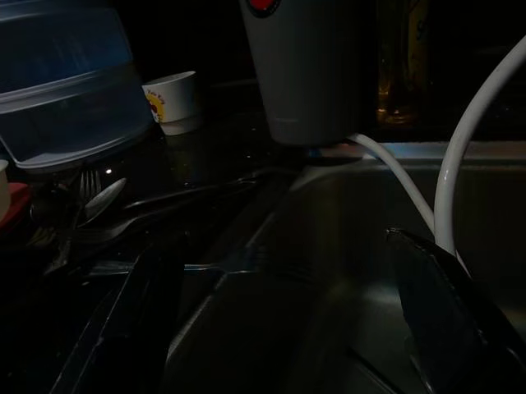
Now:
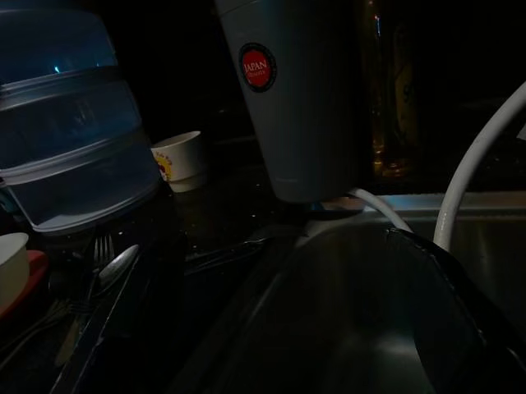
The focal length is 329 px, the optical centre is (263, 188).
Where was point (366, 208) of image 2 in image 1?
[365, 156]
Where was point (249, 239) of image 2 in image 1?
[243, 177]
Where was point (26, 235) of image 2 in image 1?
[6, 162]
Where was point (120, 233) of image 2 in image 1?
[108, 172]
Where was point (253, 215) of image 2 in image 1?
[248, 156]
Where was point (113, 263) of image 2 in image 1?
[99, 196]
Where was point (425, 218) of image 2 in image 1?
[426, 167]
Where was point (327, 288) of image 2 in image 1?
[320, 234]
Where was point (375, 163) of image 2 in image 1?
[378, 111]
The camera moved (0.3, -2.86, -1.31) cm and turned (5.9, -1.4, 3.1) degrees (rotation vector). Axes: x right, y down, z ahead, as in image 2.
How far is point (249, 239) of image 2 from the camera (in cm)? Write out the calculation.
Match in image 1: (243, 177)
Lens distortion: small
Without the rotation = (243, 177) rotated by (-5.9, 1.4, -3.1) degrees = (251, 212)
Shift in y = 212 − 239 = -27 px
Pixels from centre = 212 − 188 = 24 px
Depth = (focal length × move down − pixels from centre × move ahead) ÷ shift = (329 × (-2.86) − 24 × (-1.31)) ÷ (-27) = (-940.94 − (-31.44)) ÷ (-27) = -909.5 ÷ (-27) = 33.7 cm
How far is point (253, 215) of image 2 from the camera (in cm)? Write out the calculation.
Match in image 1: (248, 156)
Lens distortion: small
Without the rotation = (248, 156) rotated by (-5.9, 1.4, -3.1) degrees = (255, 191)
Shift in y = 191 − 215 = -24 px
Pixels from centre = 191 − 188 = 3 px
Depth = (focal length × move down − pixels from centre × move ahead) ÷ shift = (329 × (-2.86) − 3 × (-1.31)) ÷ (-24) = (-940.94 − (-3.93)) ÷ (-24) = -937.01 ÷ (-24) = 39.0 cm
